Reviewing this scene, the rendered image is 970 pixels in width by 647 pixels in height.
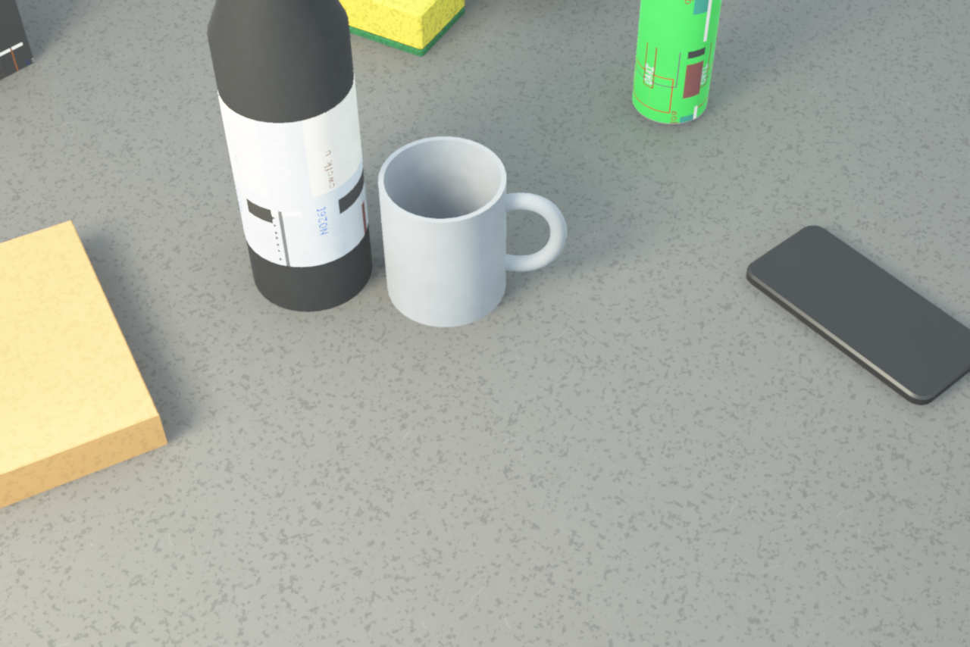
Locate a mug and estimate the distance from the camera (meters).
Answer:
(455, 251), 0.796 meters

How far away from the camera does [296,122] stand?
0.742m

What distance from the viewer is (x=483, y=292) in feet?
2.732

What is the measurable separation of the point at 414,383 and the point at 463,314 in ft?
0.182

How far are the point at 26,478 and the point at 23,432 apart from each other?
1.02 inches

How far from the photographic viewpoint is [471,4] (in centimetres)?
106.9

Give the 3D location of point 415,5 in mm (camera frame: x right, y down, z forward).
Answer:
(-50, -231, 1002)

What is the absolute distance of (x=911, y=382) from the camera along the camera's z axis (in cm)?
80.1

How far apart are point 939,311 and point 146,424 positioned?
18.66 inches

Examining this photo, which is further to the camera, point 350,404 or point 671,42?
point 671,42

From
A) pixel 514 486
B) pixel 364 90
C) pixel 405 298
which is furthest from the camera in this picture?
pixel 364 90

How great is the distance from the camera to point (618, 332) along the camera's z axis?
0.839 metres

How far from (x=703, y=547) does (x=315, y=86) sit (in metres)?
0.321

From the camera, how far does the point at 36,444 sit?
2.462 ft

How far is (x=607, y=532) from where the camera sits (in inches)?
29.25

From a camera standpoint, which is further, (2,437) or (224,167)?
(224,167)

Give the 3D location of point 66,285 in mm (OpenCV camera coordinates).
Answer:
(-252, -23, 830)

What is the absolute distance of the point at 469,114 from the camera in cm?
98.0
